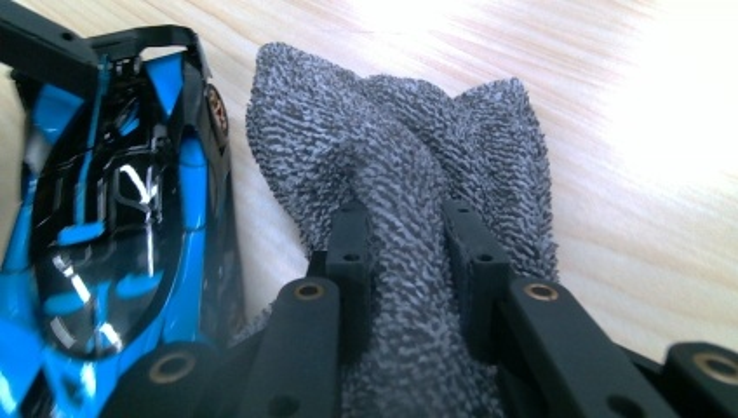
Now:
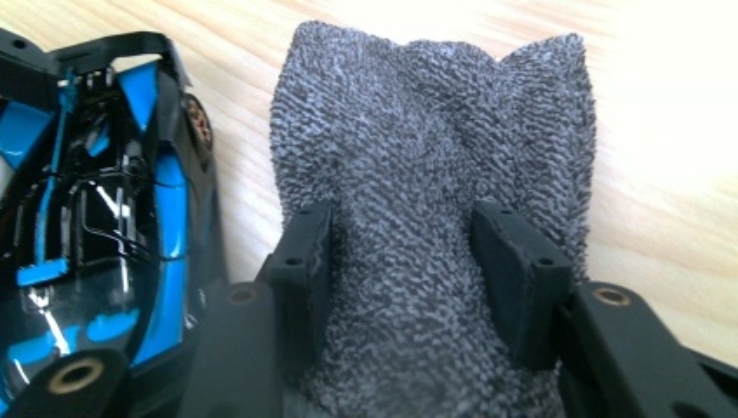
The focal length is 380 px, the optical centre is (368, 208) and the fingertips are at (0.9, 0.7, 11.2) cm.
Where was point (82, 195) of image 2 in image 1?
[116, 169]
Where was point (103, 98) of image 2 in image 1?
[133, 83]
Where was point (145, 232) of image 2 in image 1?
[170, 205]
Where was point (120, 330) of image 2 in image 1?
[146, 289]
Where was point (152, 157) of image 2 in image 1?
[177, 139]
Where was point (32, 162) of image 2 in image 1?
[68, 139]
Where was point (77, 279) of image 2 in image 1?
[110, 242]
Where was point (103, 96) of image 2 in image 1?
[132, 82]
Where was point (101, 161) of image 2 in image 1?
[132, 139]
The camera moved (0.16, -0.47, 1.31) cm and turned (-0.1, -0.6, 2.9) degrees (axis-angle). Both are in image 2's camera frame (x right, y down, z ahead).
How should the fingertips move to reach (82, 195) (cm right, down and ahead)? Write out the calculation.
In image 1: (116, 169)
Lens distortion: small
Corrected for the turn = (116, 169) rotated by (0.1, 0.6, -2.9) degrees = (120, 181)
Disparity in x = 120 - 82 = 38 px
Pixels from centre = 120 - 368 = -248 px
Depth = (focal length * move right - pixels from centre * move ahead) / disparity = (380 * 0.16 - (-248) * 1.31) / 38 = (60.8 - (-324.88)) / 38 = 385.68 / 38 = 10.1 cm
Right of the camera = (x - centre x) * depth / focal length = (82 - 368) * 10.1 / 380 = -7.6 cm
Down from the camera = (y - centre y) * depth / focal length = (195 - 208) * 10.1 / 380 = -0.3 cm
From the fingertips = (right, down, depth) - fingertips = (-7.6, -0.3, 10.1) - (0.9, 0.7, 11.2) = (-8.5, -1.0, -1.1) cm
Between the fingers? no
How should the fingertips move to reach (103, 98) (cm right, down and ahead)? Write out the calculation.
In image 1: (133, 83)
Lens distortion: small
Corrected for the turn = (133, 83) rotated by (0.1, 0.6, -2.9) degrees = (132, 95)
Disparity in x = 132 - 103 = 29 px
Pixels from centre = 132 - 368 = -236 px
Depth = (focal length * move right - pixels from centre * move ahead) / disparity = (380 * 0.16 - (-236) * 1.31) / 29 = (60.8 - (-309.16)) / 29 = 369.96 / 29 = 12.8 cm
Right of the camera = (x - centre x) * depth / focal length = (103 - 368) * 12.8 / 380 = -8.9 cm
Down from the camera = (y - centre y) * depth / focal length = (98 - 208) * 12.8 / 380 = -3.7 cm
From the fingertips = (right, down, depth) - fingertips = (-8.9, -3.7, 12.8) - (0.9, 0.7, 11.2) = (-9.8, -4.4, 1.6) cm
Between the fingers? no
